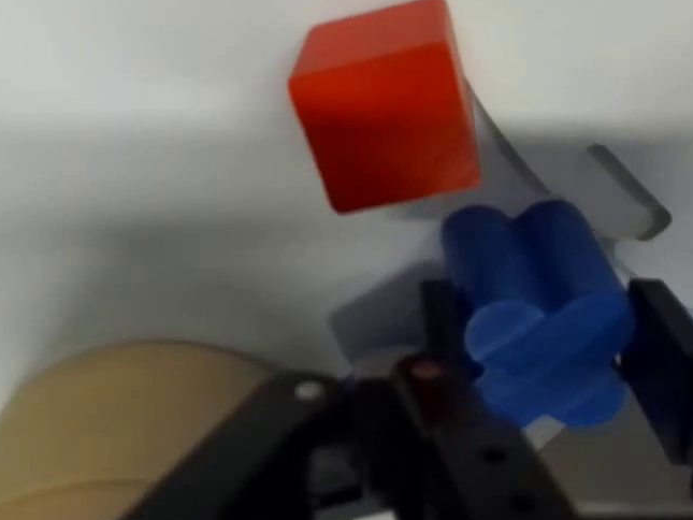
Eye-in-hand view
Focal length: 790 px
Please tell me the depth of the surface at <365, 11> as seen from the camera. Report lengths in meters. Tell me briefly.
Around 0.16 m.

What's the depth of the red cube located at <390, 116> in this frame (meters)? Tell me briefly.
Its depth is about 0.14 m.

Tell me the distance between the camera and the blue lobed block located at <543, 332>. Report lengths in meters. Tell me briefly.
About 0.15 m.

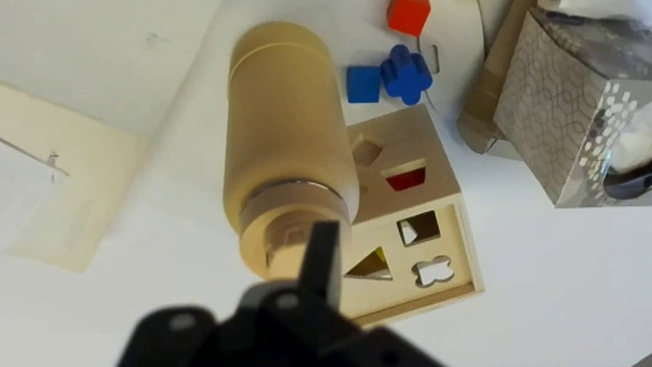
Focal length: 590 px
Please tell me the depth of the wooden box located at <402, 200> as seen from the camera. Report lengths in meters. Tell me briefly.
Around 0.49 m.

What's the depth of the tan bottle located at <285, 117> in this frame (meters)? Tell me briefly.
Its depth is about 0.40 m.

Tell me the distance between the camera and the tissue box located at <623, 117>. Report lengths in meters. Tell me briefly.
About 0.41 m.

